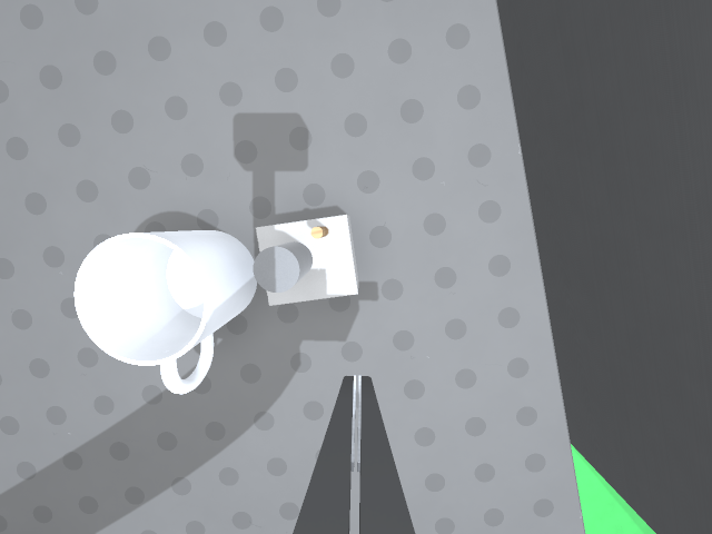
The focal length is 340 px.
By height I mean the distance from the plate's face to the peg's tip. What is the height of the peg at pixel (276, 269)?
5.3 cm
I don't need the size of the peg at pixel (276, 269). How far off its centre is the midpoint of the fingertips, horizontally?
5.5 cm
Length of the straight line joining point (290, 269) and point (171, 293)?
16.8 cm
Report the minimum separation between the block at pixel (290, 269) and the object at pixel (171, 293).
2.2 cm
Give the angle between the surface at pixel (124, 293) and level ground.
90°
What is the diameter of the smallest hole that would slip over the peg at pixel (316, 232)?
0.7 cm
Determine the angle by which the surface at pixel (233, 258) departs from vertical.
0°
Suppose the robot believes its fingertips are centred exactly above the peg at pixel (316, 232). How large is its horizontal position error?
5.5 cm
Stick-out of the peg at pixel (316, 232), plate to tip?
3.8 cm
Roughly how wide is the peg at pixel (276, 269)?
2.7 cm
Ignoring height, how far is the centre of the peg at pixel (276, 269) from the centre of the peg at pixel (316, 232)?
3.0 cm
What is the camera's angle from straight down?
7°
